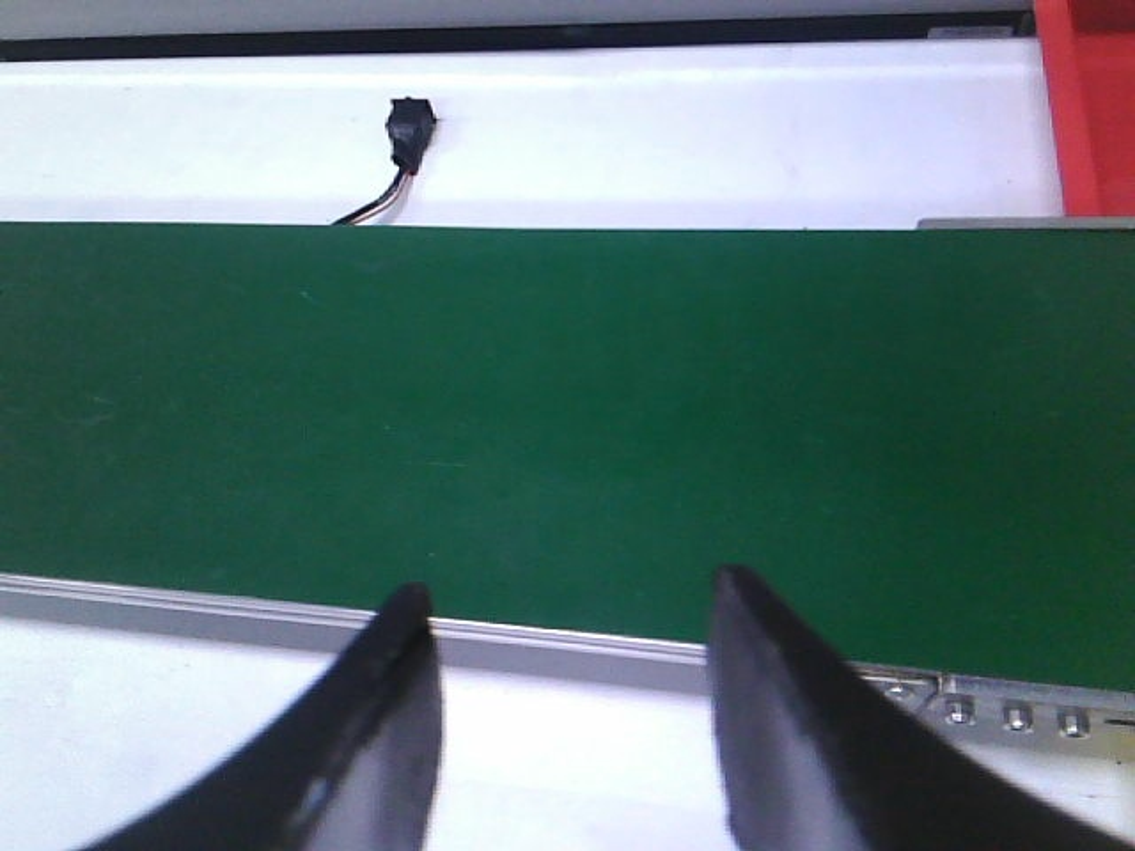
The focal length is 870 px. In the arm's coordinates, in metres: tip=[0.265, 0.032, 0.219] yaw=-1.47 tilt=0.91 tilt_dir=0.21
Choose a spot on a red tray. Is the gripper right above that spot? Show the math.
Red tray: at (1086, 34)
Going straight down, the gripper lands at: (678, 821)
Offset right in the picture ≈ 0.218 m
Offset up in the picture ≈ 0.328 m
Picture right, in the arm's axes = (cos(yaw), sin(yaw)) = (cos(-1.47), sin(-1.47)) = (0.101, -0.995)
Picture up, in the arm's axes = (-sin(yaw), cos(yaw)) = (0.995, 0.101)
Move = offset right * picture right + offset up * picture up = 0.218 * (0.101, -0.995) + 0.328 * (0.995, 0.101) = (0.348, -0.184) m
New position = tip + move = (0.265, 0.032) + (0.348, -0.184) = (0.613, -0.152) m
Distance to move = sqrt(0.348^2 + (-0.184)^2) = 0.394 m
Lined up (within 0.02 m)? 0.394 >= 0.02, so no
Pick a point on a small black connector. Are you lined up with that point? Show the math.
Small black connector: at (412, 123)
Going straight down, the gripper lands at: (678, 821)
Offset right in the picture ≈ -0.106 m
Offset up in the picture ≈ 0.320 m
Picture right, in the arm's axes = (cos(yaw), sin(yaw)) = (cos(-1.47), sin(-1.47)) = (0.101, -0.995)
Picture up, in the arm's axes = (-sin(yaw), cos(yaw)) = (0.995, 0.101)
Move = offset right * picture right + offset up * picture up = -0.106 * (0.101, -0.995) + 0.320 * (0.995, 0.101) = (0.308, 0.138) m
New position = tip + move = (0.265, 0.032) + (0.308, 0.138) = (0.573, 0.170) m
Distance to move = sqrt(0.308^2 + 0.138^2) = 0.338 m
Lined up (within 0.02 m)? 0.338 >= 0.02, so no
